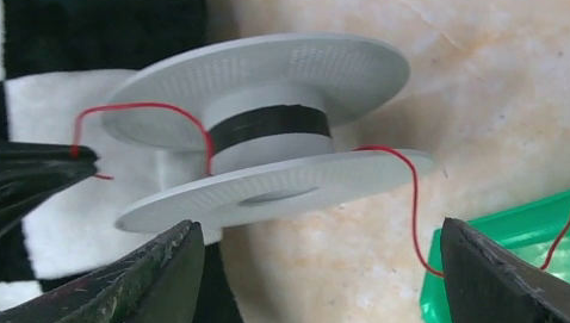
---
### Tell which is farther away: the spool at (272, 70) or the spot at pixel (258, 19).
I think the spot at pixel (258, 19).

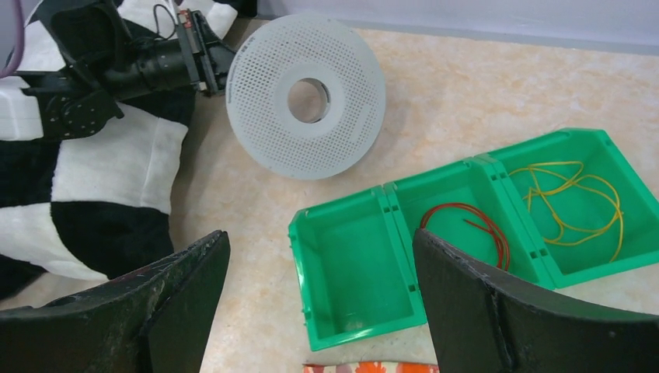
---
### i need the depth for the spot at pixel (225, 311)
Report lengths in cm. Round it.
46 cm or so.

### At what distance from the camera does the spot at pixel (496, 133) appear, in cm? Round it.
About 47 cm.

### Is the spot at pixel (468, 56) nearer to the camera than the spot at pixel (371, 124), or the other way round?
That's the spot at pixel (371, 124).

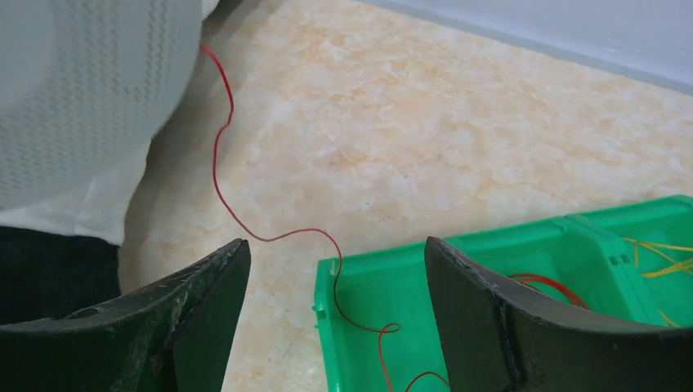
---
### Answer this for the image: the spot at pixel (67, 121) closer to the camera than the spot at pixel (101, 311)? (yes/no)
no

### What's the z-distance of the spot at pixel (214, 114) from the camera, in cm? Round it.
Roughly 46 cm from the viewpoint.

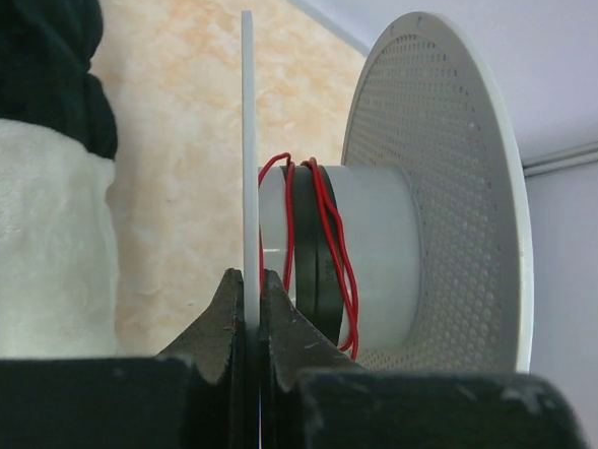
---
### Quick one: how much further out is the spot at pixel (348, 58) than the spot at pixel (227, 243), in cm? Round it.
I'd say 16 cm.

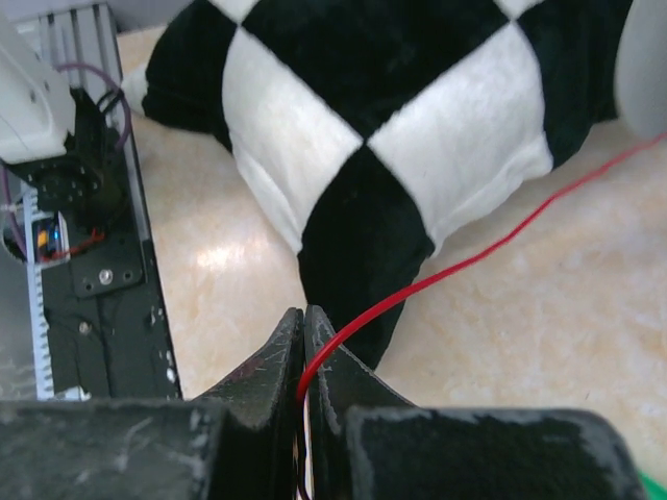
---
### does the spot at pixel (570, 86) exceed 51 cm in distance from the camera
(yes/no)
no

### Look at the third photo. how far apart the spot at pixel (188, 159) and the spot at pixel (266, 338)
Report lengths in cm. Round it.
Estimated: 24 cm.

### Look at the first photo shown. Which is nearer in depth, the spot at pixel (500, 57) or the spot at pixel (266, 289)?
the spot at pixel (500, 57)

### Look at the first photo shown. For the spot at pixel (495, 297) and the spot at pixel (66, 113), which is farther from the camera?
The spot at pixel (66, 113) is further.

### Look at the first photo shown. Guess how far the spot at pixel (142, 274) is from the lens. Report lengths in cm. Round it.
Its depth is about 11 cm.

